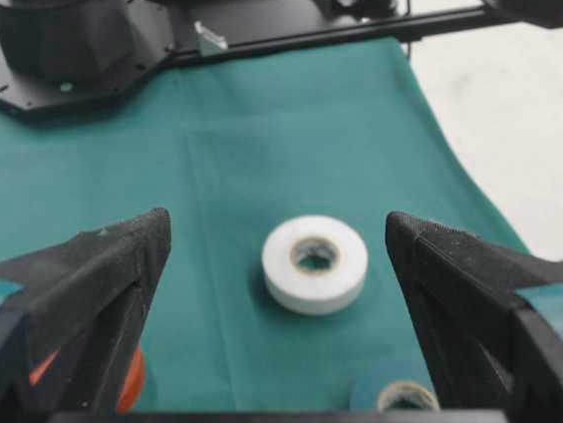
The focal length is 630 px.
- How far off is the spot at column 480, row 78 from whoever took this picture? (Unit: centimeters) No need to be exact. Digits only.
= 196
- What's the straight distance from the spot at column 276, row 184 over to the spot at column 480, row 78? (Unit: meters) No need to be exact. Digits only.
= 1.59
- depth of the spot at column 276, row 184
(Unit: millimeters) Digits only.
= 548
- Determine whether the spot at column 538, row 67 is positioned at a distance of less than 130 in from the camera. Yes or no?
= Yes
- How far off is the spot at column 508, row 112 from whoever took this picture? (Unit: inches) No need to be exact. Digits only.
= 72
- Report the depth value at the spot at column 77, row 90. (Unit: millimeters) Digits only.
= 607
